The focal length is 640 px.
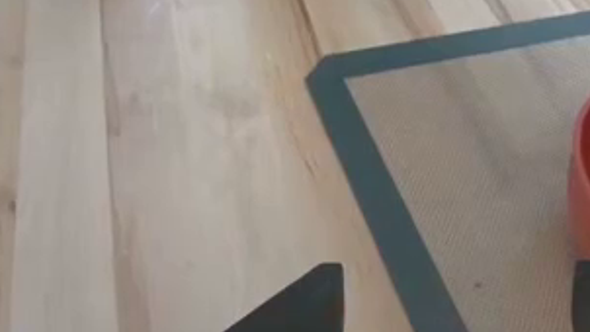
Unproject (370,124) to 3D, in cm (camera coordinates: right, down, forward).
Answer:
(4.8, -2.6, 39.2)

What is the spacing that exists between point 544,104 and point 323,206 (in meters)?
0.168

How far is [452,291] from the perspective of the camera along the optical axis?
31.3cm

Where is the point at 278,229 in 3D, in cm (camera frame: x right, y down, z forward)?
(-0.7, 3.4, 34.2)

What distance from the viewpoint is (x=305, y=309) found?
0.278 feet

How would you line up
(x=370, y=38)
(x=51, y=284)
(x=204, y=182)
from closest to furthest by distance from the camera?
(x=51, y=284) → (x=204, y=182) → (x=370, y=38)

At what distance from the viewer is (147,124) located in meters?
0.396

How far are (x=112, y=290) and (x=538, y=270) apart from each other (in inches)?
8.43

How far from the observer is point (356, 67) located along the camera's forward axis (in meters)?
0.426

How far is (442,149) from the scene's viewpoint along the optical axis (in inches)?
14.83

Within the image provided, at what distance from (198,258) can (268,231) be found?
0.038m

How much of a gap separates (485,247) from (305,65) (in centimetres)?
17.5

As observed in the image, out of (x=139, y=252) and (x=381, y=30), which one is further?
(x=381, y=30)

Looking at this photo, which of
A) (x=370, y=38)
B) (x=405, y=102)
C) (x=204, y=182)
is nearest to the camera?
(x=204, y=182)

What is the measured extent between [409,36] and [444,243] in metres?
0.177

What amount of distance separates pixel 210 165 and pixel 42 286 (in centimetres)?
10.4

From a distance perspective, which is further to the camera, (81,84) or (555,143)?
(81,84)

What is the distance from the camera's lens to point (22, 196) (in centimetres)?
36.3

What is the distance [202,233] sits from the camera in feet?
1.127

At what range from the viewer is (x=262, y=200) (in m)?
0.356

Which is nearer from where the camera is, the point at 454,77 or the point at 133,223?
the point at 133,223

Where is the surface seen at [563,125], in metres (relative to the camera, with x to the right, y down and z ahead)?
(0.173, -0.026, 0.387)

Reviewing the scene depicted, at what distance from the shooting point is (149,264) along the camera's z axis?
332mm
